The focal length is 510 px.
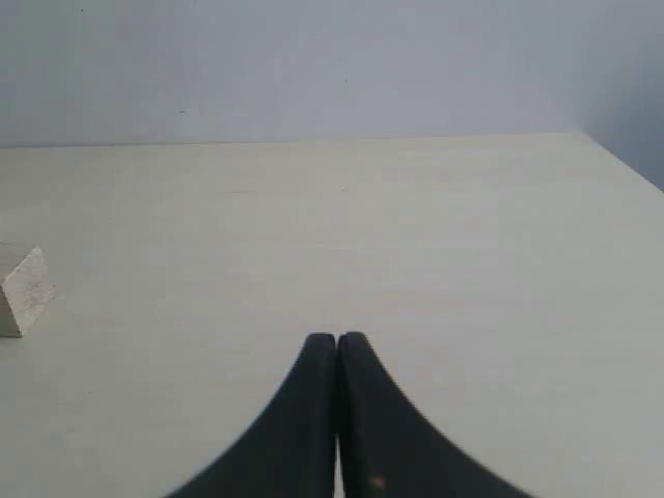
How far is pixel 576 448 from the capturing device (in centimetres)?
30.8

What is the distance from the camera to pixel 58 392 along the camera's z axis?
1.114ft

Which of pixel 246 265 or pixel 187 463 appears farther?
pixel 246 265

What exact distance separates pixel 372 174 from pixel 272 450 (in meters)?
0.554

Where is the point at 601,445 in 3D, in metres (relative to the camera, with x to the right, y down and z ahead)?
(0.163, 0.130, 0.310)

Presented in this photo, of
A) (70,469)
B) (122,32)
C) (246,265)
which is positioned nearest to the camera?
(70,469)

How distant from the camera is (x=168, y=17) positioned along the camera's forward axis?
60.0cm

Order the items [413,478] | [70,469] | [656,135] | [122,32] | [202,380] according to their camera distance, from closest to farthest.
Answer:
[413,478]
[70,469]
[202,380]
[122,32]
[656,135]

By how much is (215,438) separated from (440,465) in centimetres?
27.7

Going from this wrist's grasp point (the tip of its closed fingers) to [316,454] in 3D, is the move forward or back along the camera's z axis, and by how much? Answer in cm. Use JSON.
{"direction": "back", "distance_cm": 5.0}

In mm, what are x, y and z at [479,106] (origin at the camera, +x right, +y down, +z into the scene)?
(199, -163, 685)

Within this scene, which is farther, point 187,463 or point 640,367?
point 640,367

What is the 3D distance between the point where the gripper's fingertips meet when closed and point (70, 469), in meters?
0.252

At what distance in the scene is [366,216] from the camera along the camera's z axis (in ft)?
1.746

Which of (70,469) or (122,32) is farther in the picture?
(122,32)

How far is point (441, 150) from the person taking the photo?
67.7 centimetres

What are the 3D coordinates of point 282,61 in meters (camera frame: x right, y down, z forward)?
(-0.059, -0.207, 0.635)

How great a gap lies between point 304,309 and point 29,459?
20.2 centimetres

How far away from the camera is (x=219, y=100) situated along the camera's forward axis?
25.88 inches

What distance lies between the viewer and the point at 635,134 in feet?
2.375

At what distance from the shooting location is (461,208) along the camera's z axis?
0.548 metres

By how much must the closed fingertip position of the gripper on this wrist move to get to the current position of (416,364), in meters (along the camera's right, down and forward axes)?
(0.059, 0.062, 0.242)

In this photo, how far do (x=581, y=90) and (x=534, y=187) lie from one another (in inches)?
7.46

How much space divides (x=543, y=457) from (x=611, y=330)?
139mm

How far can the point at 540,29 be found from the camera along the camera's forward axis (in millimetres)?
635

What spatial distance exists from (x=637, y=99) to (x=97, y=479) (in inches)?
29.44

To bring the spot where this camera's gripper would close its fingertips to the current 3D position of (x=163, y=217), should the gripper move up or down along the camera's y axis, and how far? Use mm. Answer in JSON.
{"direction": "up", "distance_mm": 45}
